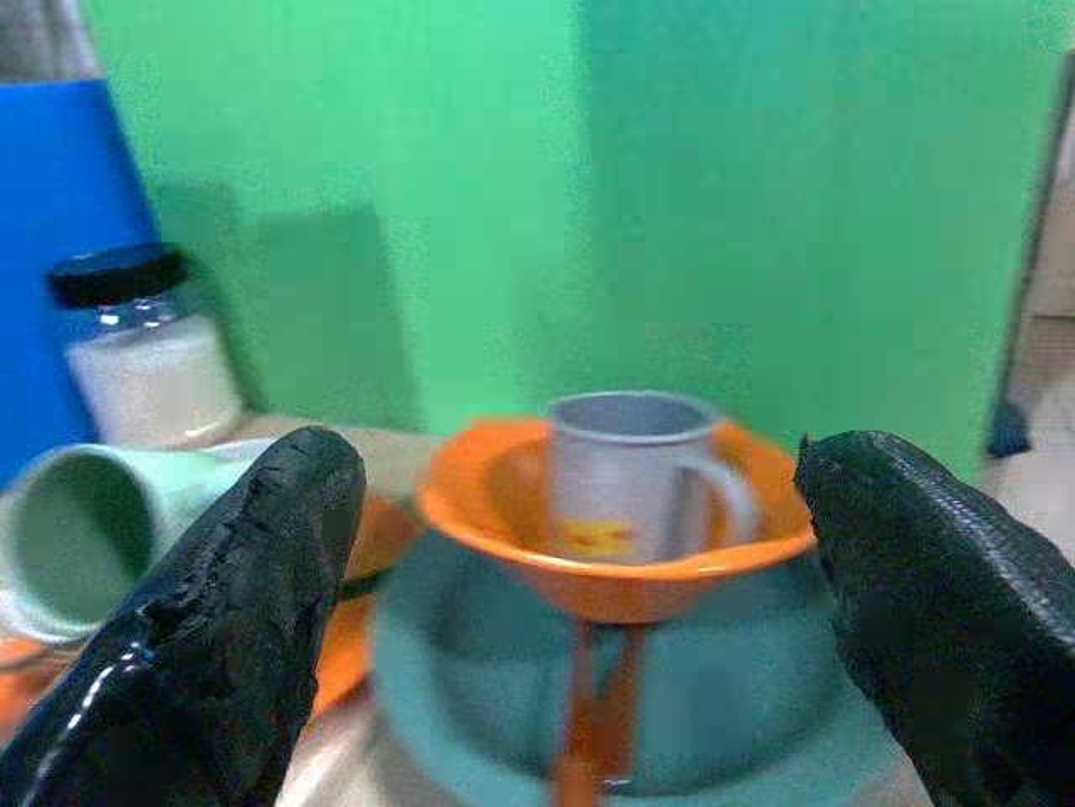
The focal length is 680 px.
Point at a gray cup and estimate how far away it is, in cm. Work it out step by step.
Position in the image: (635, 469)
Opposite edges: (551, 478), (743, 478)
Size in pixels = 743 - 551 = 192 px
Real size ≈ 7.8 cm
Distance = focal length * real size / size in pixels = 680 * 7.8 / 192 = 27.6 cm
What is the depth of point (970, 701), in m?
0.067
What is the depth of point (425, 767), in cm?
23.5
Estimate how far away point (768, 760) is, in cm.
23.2
